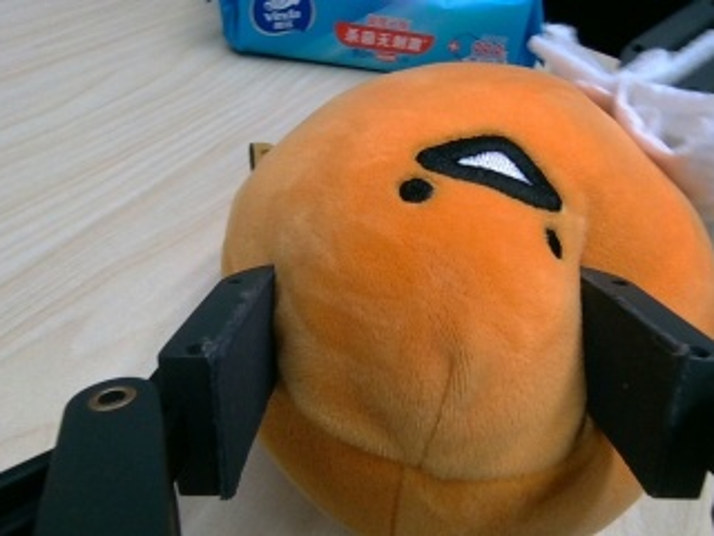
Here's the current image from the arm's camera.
Depth estimate for the spot at [47, 356], please. [centimeters]
=> Roughly 15.2 cm from the viewpoint.
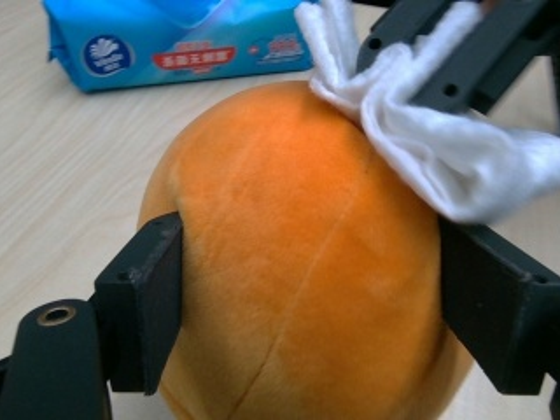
Depth estimate for the spot at [104, 70], please. [centimeters]
=> Roughly 27.6 cm from the viewpoint.
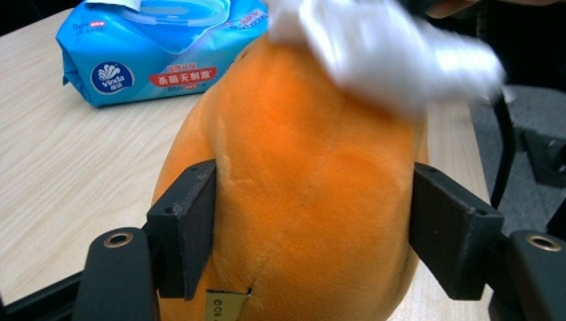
Depth estimate for the spot at [426, 82], please. [centimeters]
=> Roughly 8.0 cm from the viewpoint.
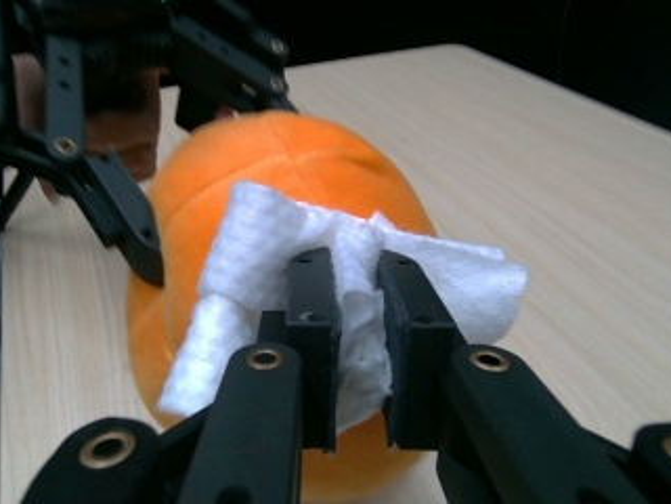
Depth estimate for the spot at [139, 120], please. [centimeters]
=> Roughly 19.3 cm from the viewpoint.
